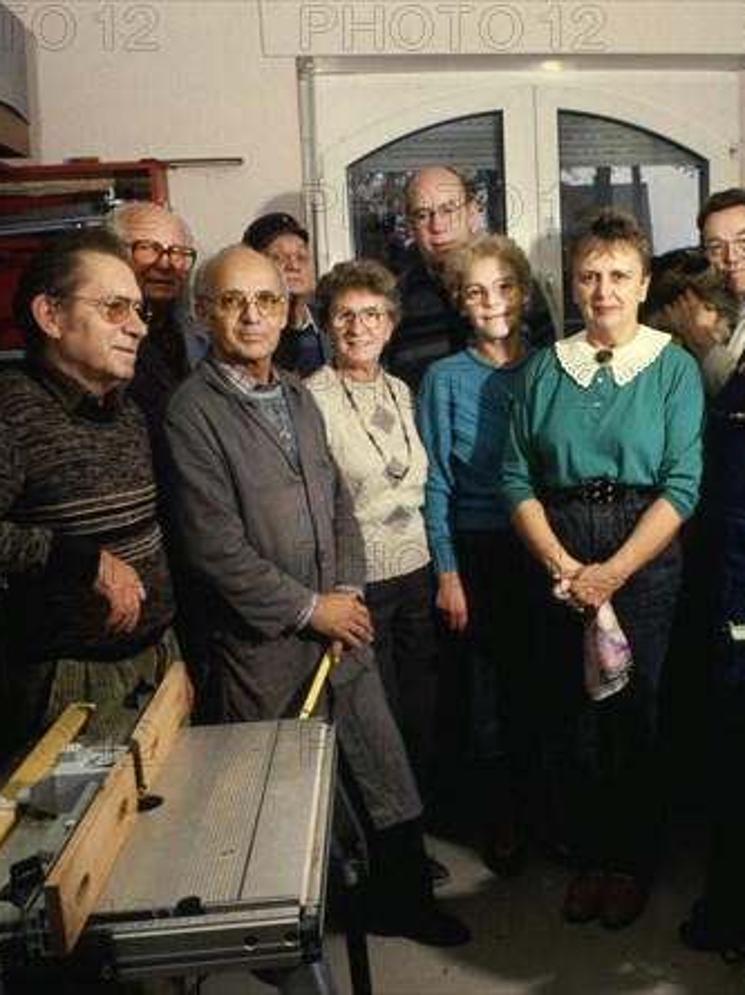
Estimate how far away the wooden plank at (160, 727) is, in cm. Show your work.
Edges: (180, 660), (144, 793)
True size ≈ 19.0 cm
Size in pixels = √((180 − 144)² + (793 − 660)²) = 138 px
Focal length ≈ 1090 px
Depth = focal length × true size / size in pixels = 1090 × 19.0 / 138 = 150.1 cm
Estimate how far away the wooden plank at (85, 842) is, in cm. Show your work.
Edges: (135, 767), (47, 946)
True size ≈ 21.7 cm
Size in pixels = √((135 − 47)² + (946 − 767)²) = 199 px
Depth = focal length × true size / size in pixels = 1090 × 21.7 / 199 = 118.9 cm
